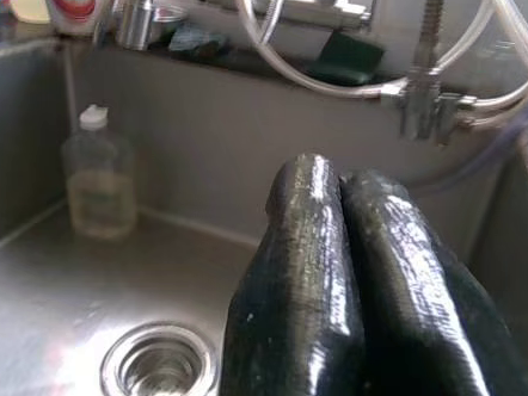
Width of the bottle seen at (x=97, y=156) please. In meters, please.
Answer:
0.079 meters
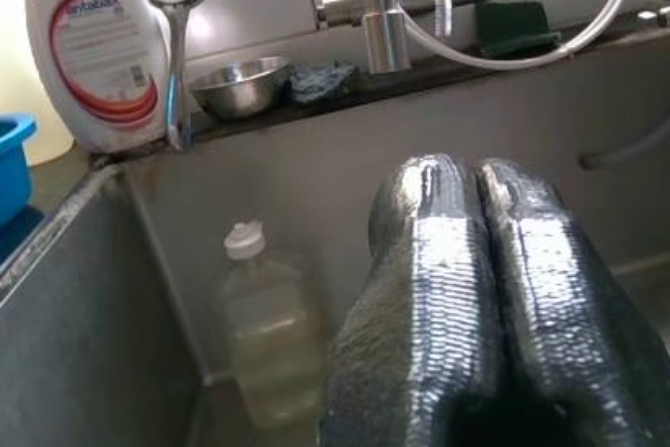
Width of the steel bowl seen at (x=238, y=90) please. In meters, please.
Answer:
0.075 meters
